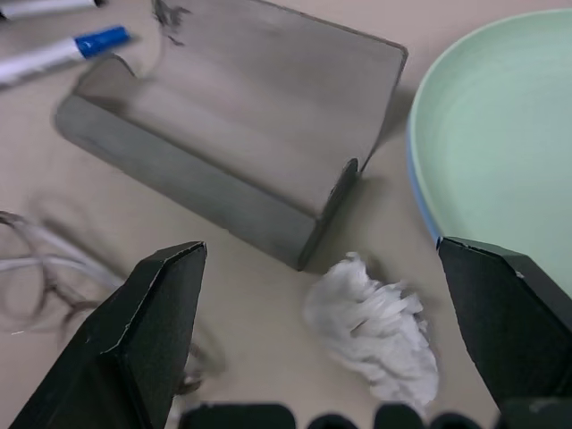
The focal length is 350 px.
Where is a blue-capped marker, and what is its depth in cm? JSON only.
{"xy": [72, 49], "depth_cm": 23.4}
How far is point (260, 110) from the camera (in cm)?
21.1
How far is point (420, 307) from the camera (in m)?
0.153
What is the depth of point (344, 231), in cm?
17.8
